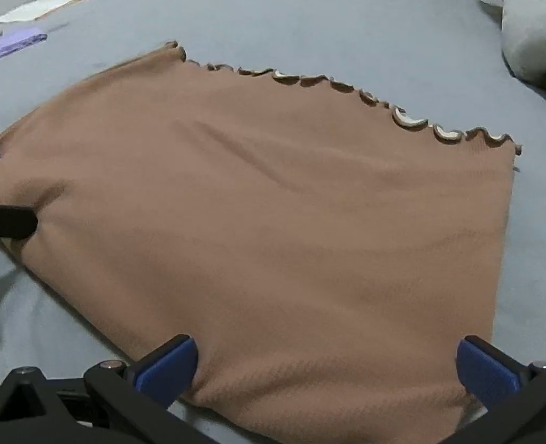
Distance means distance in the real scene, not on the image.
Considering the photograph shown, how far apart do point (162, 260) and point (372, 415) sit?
0.363ft

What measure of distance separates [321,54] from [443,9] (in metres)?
0.505

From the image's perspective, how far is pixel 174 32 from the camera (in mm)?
502

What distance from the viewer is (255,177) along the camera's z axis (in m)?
0.238

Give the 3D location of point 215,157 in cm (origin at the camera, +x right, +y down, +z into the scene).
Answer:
(-3.8, -4.2, 25.7)

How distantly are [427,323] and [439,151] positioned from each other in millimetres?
155

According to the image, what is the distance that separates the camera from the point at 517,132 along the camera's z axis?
0.311 metres

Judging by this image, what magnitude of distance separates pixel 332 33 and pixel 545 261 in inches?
16.52

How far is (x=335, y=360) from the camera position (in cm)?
13.5

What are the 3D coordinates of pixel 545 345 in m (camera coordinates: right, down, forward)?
(0.131, 0.059, 0.153)

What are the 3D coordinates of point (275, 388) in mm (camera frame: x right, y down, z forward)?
(0, 58, 131)

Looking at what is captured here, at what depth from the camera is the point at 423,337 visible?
5.61 inches

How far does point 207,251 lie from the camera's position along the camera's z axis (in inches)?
7.09

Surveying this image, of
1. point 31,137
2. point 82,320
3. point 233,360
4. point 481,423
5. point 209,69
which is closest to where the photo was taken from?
point 481,423

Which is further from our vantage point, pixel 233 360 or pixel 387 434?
pixel 233 360

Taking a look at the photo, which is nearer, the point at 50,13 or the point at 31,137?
the point at 31,137

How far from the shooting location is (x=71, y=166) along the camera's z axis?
0.769ft

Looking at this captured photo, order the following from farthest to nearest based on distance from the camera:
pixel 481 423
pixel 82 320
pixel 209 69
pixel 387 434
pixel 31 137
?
pixel 209 69 > pixel 31 137 > pixel 82 320 > pixel 387 434 > pixel 481 423

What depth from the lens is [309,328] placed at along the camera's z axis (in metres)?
0.146

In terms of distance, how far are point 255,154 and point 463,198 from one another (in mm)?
130

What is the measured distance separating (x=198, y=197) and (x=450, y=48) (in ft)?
1.490

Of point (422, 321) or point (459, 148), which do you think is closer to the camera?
point (422, 321)

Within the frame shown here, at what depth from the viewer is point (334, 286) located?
0.534 feet
